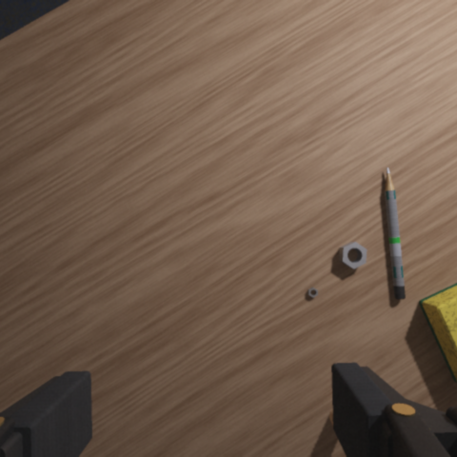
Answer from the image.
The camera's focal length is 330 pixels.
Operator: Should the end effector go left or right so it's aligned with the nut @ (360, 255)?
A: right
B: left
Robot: A
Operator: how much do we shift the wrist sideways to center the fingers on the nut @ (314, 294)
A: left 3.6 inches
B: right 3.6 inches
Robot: B
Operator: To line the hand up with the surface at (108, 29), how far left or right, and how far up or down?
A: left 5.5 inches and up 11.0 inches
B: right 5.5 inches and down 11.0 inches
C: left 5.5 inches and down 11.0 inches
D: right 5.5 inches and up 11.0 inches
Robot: A
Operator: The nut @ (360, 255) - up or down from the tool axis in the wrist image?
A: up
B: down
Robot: A
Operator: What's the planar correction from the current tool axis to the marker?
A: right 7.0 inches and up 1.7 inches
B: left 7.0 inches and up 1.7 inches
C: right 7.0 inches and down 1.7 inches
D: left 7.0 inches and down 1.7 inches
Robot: A
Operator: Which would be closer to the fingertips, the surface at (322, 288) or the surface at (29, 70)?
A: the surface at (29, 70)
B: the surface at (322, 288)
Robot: B
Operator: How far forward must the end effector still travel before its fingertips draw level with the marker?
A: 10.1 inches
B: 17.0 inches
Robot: A
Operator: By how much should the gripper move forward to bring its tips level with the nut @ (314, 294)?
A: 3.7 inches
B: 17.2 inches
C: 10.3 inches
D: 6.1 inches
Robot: C
